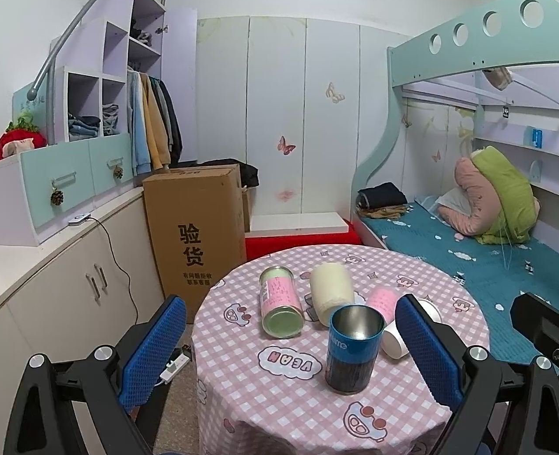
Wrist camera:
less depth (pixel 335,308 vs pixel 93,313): Pixel 335,308
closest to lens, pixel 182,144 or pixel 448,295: Pixel 448,295
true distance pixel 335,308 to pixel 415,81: 1.550 m
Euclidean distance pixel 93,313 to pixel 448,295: 1.041 m
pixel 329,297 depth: 0.422 m
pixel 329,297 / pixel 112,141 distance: 1.156 m
